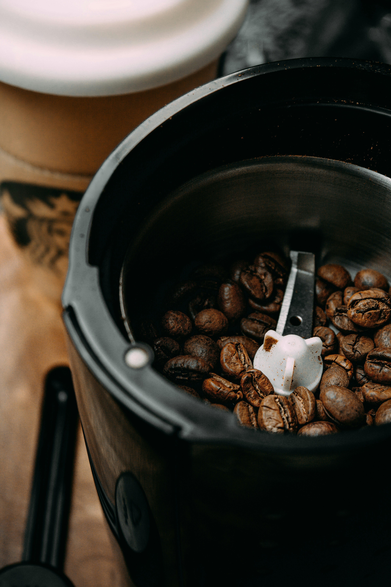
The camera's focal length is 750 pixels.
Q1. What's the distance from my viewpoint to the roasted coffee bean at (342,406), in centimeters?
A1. Approx. 17 centimeters

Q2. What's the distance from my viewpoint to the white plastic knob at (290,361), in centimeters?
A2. Approx. 18 centimeters

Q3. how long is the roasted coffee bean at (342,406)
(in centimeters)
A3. Approx. 1 centimeter

